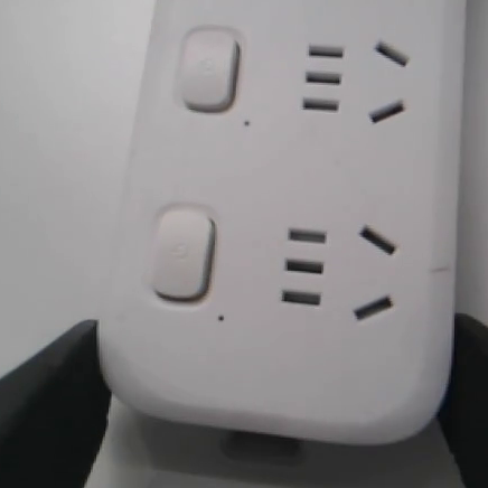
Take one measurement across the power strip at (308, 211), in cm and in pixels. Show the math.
Actual size: about 6.8 cm
Opposite edges: (125, 204), (455, 218)
Size in pixels = sqrt((455 - 125)^2 + (218 - 204)^2) = 330 px
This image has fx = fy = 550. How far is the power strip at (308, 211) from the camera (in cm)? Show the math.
Depth = focal length * actual size / size in pixels = 550 * 6.8 / 330 = 11.3 cm
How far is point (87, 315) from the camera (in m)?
0.142
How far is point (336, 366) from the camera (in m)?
0.105
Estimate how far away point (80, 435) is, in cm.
8.5
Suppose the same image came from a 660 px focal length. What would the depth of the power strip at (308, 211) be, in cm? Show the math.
Depth = focal length * actual size / size in pixels = 660 * 6.8 / 330 = 13.6 cm
